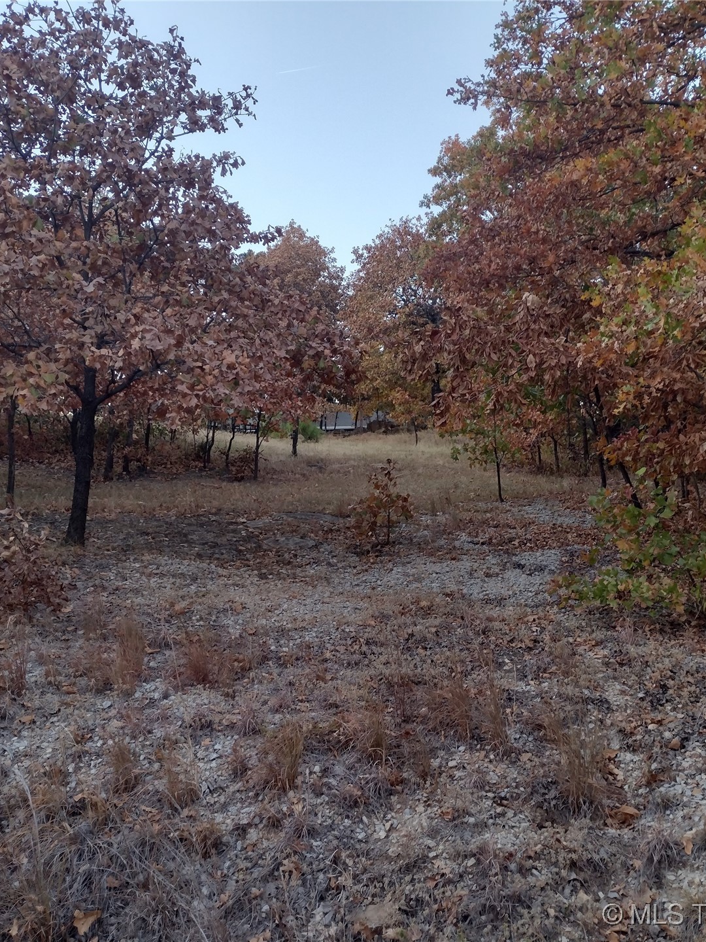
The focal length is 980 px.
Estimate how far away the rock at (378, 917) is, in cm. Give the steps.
Opposite edges: (353, 930), (397, 904)
Real size ≈ 17.7 cm
Size in the image = √((397 − 353)² + (930 − 904)²) = 51 px
Depth = focal length × real size / size in the image = 980 × 17.7 / 51 = 340.1 cm
